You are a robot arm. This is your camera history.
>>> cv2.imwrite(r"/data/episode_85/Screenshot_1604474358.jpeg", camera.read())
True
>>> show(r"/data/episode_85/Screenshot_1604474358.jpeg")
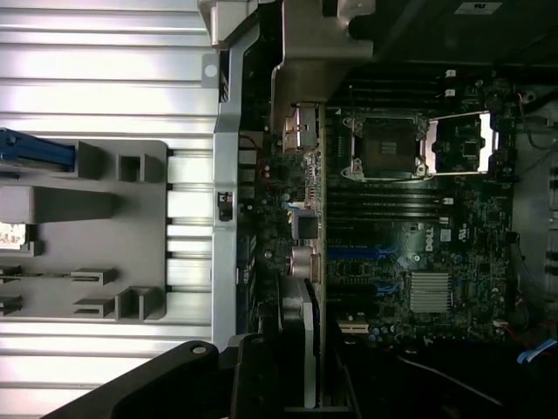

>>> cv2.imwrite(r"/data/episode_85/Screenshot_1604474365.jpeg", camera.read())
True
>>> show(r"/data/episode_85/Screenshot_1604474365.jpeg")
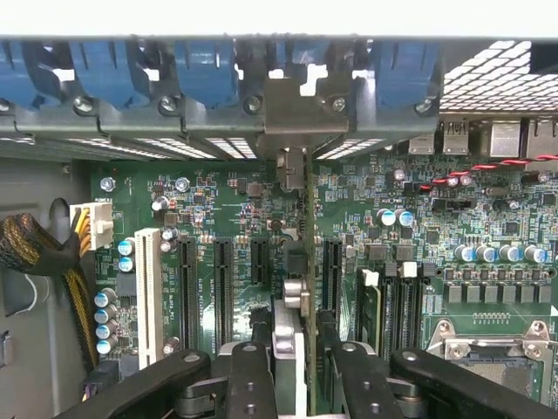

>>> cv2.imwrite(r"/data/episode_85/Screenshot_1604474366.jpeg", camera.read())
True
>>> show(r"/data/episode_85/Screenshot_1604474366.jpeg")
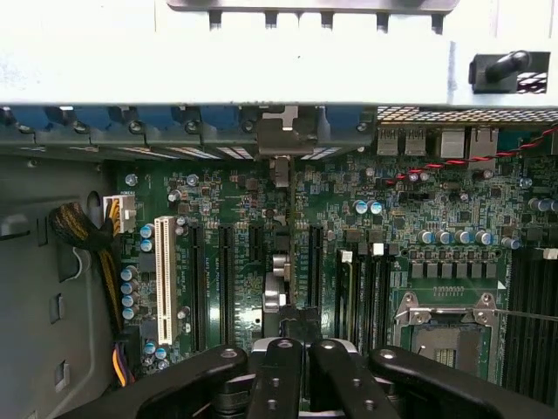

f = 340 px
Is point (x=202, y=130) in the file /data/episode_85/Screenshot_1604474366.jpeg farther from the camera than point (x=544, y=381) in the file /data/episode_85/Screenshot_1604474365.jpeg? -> no
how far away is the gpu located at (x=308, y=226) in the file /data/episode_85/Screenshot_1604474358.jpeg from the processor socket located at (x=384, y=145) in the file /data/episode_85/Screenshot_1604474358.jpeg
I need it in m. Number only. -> 0.276
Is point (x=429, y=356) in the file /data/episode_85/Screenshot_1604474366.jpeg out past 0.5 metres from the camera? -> no
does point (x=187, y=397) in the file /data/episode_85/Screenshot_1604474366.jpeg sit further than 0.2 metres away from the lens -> no
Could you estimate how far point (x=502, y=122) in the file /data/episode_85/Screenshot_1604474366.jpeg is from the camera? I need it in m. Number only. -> 0.195
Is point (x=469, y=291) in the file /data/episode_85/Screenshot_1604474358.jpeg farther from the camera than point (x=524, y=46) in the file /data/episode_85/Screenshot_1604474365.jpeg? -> yes
